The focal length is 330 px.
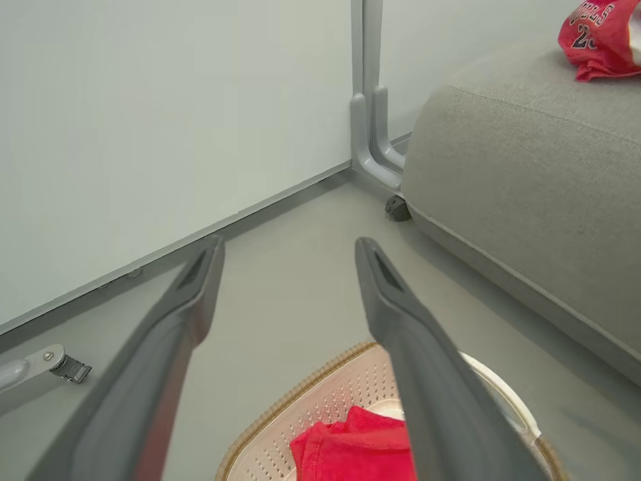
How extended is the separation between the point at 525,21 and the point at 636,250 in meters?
0.888

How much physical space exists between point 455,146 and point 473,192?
0.235 ft

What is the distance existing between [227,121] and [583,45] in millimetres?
520

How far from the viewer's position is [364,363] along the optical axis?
1.339 ft

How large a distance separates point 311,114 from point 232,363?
51.2cm

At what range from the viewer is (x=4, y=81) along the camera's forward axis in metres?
0.359

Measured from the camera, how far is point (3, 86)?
0.361m

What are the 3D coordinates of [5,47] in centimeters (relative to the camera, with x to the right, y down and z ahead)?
(-39.4, -24.4, 34.3)

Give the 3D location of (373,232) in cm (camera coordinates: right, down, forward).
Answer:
(11.7, -1.9, 74.4)

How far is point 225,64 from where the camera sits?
0.525 meters

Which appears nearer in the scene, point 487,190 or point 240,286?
point 487,190

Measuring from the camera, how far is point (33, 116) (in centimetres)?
39.8

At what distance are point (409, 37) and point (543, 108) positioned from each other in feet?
1.438

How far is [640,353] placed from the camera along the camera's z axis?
0.405 metres

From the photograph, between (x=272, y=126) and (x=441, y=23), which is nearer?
(x=272, y=126)

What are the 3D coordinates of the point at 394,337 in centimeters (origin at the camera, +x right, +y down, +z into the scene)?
(1.8, 2.3, 8.2)

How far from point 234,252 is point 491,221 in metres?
0.495

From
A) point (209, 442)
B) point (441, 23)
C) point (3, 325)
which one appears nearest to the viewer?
point (209, 442)

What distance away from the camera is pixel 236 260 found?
2.318ft

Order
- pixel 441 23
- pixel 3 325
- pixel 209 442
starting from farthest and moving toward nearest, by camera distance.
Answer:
pixel 441 23, pixel 3 325, pixel 209 442

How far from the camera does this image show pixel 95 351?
0.563 meters

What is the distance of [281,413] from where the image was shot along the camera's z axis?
1.157ft

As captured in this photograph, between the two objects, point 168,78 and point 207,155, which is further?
point 207,155
